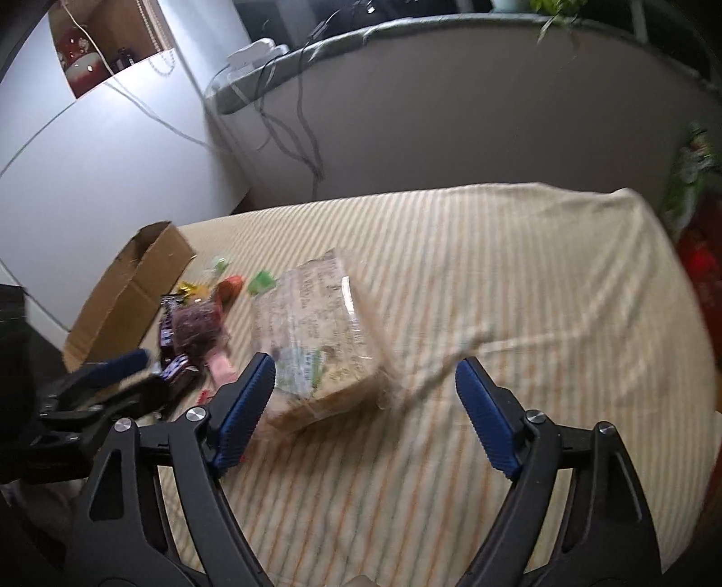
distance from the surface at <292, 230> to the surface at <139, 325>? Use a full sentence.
A string stretched from the surface at <292, 230> to the surface at <139, 325> would measure 23.8 centimeters.
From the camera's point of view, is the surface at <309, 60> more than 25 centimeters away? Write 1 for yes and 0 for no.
1
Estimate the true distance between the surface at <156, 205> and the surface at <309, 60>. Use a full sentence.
distance from the surface at <156, 205> to the surface at <309, 60> is roughly 45.9 centimeters
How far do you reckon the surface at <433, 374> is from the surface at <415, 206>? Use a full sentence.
The straight-line distance between the surface at <433, 374> and the surface at <415, 206> is 16.7 centimeters.
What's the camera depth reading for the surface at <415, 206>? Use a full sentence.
The photo places the surface at <415, 206> at a depth of 26.0 centimeters.
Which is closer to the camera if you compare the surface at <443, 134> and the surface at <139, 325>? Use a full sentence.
Of the surface at <443, 134> and the surface at <139, 325>, the shallower in depth is the surface at <139, 325>.
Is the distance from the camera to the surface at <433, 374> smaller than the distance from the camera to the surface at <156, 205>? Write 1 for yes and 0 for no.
1
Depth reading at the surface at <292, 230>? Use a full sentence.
From the look of it, the surface at <292, 230> is 30.2 centimeters from the camera.
